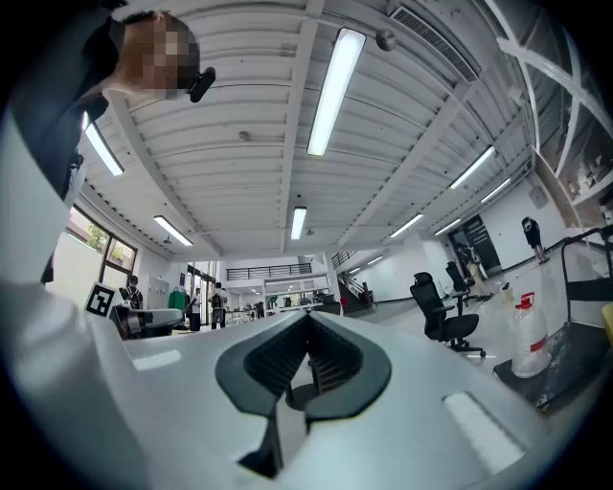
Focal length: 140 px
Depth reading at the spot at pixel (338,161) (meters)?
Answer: 1.94 m.
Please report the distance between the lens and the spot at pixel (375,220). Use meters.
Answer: 3.81 m.
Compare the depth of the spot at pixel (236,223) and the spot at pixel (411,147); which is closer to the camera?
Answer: The spot at pixel (411,147) is the nearer one.
